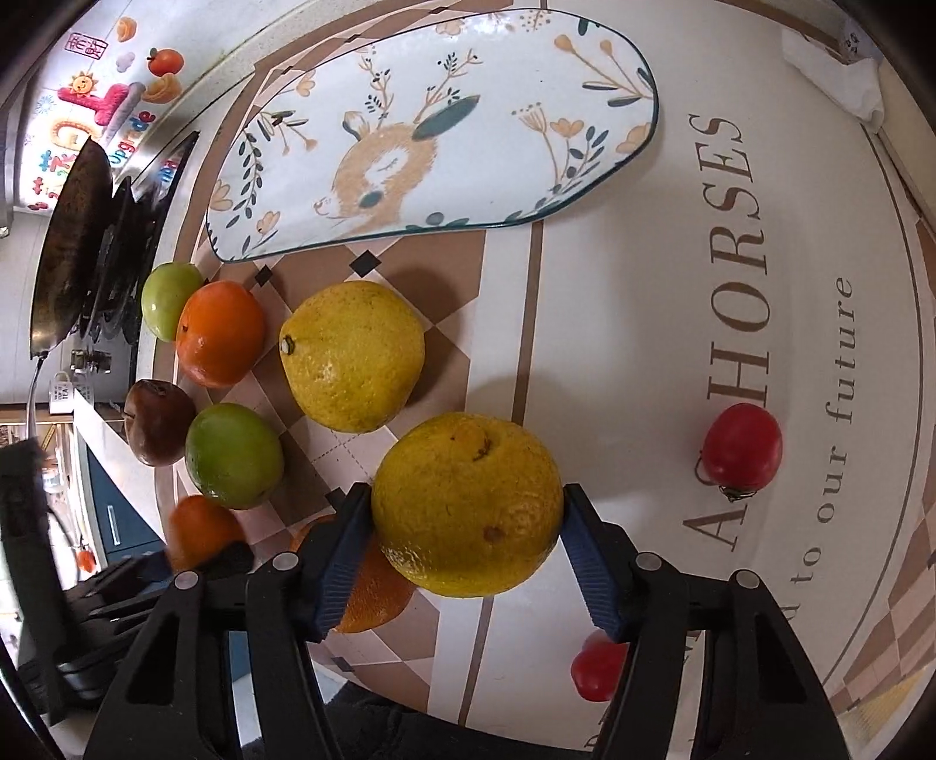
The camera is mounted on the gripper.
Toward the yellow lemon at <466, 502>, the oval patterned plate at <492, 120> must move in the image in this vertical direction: down.
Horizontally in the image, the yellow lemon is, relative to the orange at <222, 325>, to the right.
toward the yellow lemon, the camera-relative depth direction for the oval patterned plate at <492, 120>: closer
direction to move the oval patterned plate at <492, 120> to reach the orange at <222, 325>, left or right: left
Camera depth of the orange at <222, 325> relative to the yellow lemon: farther.
